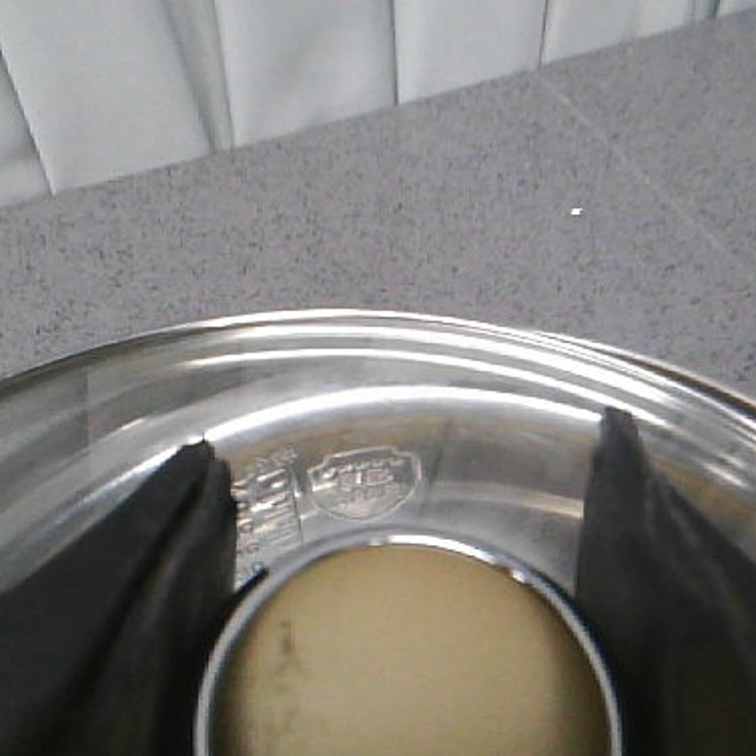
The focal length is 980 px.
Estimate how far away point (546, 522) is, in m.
0.197
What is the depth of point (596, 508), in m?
0.120
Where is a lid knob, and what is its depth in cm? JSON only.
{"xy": [412, 710], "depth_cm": 9.3}
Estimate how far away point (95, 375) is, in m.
0.181
